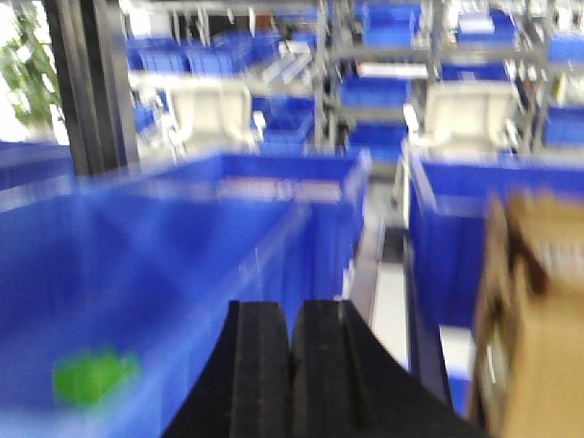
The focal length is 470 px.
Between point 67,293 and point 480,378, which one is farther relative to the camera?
point 67,293

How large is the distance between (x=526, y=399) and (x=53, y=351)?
45.6cm

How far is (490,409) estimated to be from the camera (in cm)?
26.4

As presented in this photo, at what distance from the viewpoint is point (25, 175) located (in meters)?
0.97

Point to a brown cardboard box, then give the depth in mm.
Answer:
[544, 319], 233 mm

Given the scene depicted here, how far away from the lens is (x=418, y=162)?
844 millimetres

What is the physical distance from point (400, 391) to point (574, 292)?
0.720 feet

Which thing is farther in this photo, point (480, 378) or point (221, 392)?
point (480, 378)

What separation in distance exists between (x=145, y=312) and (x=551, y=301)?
18.09 inches

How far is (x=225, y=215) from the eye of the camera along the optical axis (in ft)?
1.86

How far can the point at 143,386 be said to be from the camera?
0.21 m

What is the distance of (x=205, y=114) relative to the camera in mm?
2019

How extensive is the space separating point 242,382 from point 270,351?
0.49 inches

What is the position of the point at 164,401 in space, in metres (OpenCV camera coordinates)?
(-0.057, 0.083, 0.218)

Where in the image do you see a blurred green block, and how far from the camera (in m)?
(92, 375), 0.433 m

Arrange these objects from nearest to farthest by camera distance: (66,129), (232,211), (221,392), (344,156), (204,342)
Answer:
1. (221,392)
2. (204,342)
3. (232,211)
4. (66,129)
5. (344,156)

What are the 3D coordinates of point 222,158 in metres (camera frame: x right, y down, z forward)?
(-0.145, -0.125, 0.990)

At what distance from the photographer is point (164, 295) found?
0.61 m

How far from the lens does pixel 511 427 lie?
251mm
